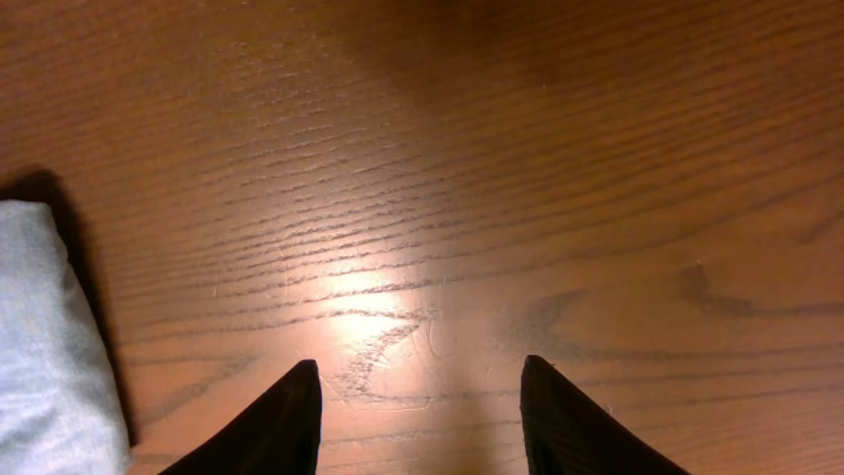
Say whether the arm needs to shift left or right to align with the fabric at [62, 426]. Answer: Left
Operator here: in the gripper camera, should I jog up or down to aim at the fabric? Answer: Down
What is the depth gap between the gripper fingertips and the fabric, along the approach direction only? Answer: 0.091 m
